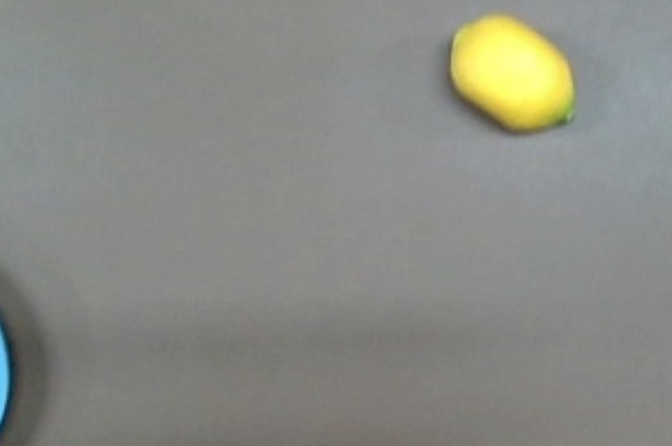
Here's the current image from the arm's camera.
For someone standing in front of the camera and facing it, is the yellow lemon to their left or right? left
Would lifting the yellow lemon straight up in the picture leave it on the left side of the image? no
